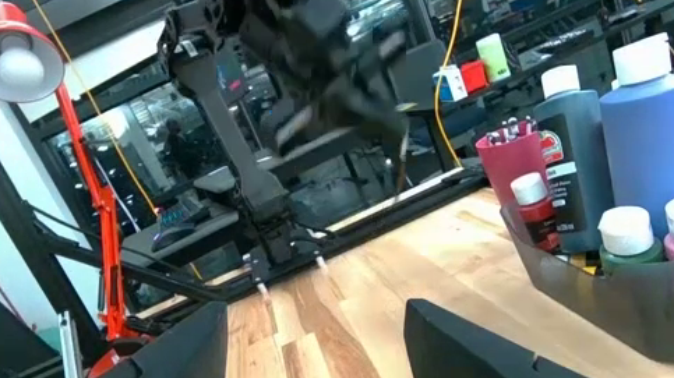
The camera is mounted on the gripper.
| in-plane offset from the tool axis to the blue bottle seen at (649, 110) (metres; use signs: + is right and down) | 0.219, -0.032 |
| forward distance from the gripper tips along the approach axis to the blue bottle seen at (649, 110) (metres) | 0.197 |
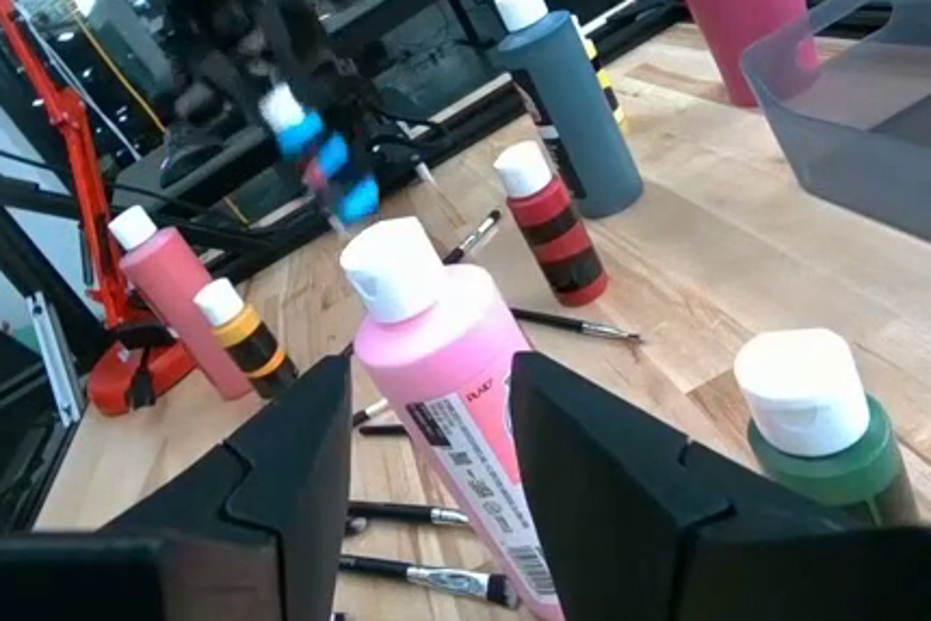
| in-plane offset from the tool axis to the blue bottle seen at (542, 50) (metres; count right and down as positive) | 0.095, -0.023 |
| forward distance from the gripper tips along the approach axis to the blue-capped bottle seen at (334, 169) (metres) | 0.376 |
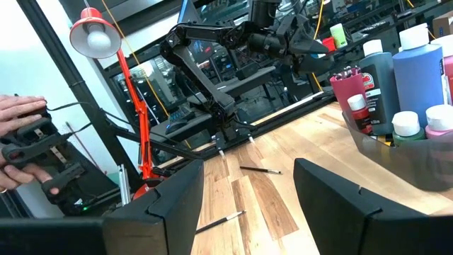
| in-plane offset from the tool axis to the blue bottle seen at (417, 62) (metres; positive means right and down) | 0.219, -0.032 |
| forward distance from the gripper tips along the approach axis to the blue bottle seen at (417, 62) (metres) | 0.196 |
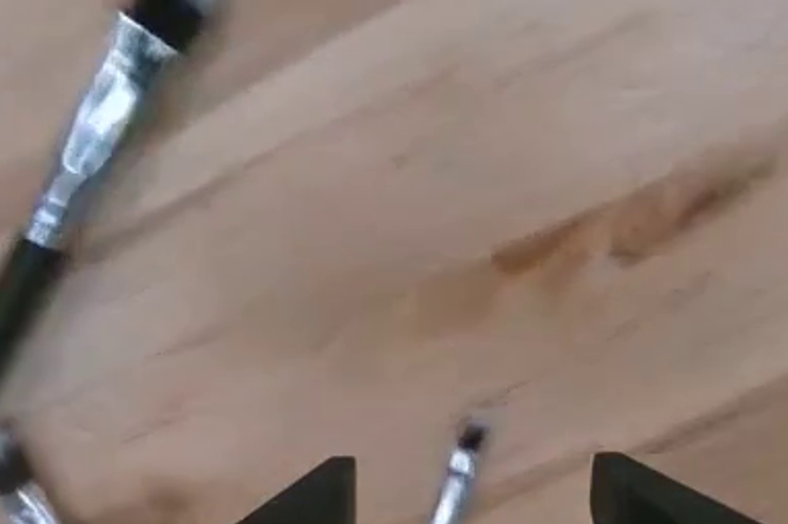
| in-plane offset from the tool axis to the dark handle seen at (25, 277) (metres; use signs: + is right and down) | -0.085, -0.027 |
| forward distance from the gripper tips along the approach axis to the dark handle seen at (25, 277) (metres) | 0.027 |
